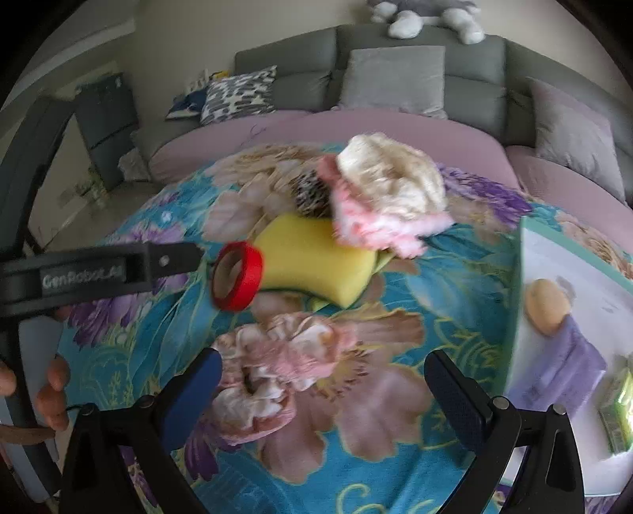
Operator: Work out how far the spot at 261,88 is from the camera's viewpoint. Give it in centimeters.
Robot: about 91.1 centimeters
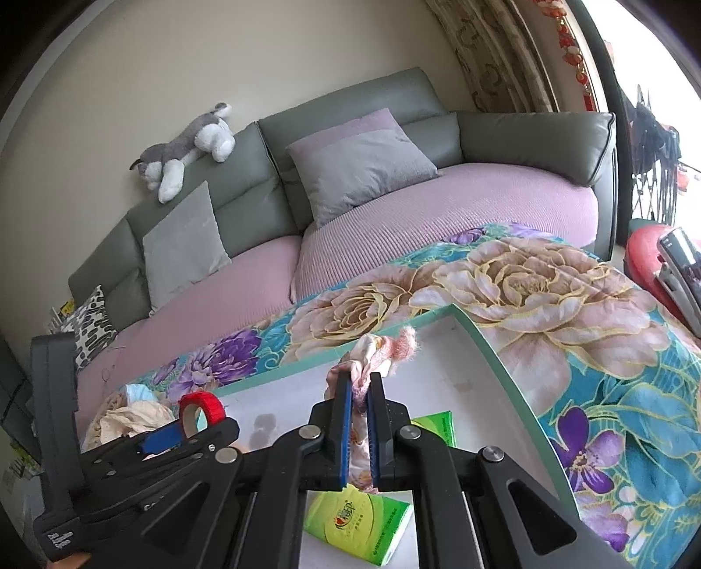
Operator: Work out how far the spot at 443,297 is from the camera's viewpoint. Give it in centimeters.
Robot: about 30.2 centimeters
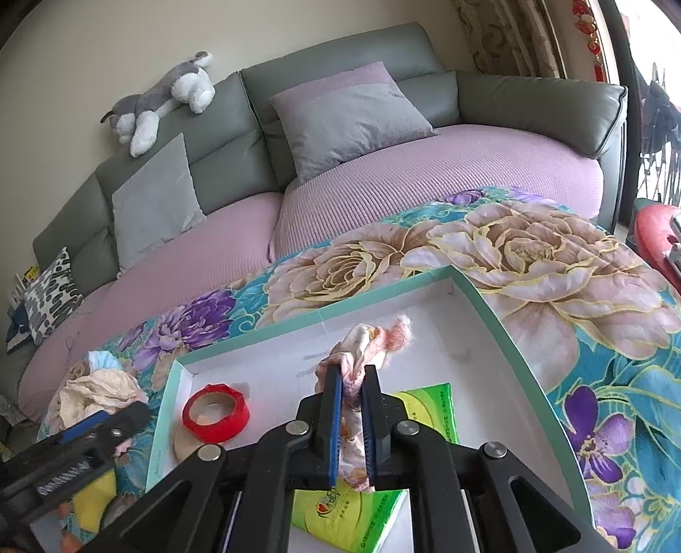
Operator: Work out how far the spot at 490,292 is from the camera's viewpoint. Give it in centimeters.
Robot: about 22.7 centimeters
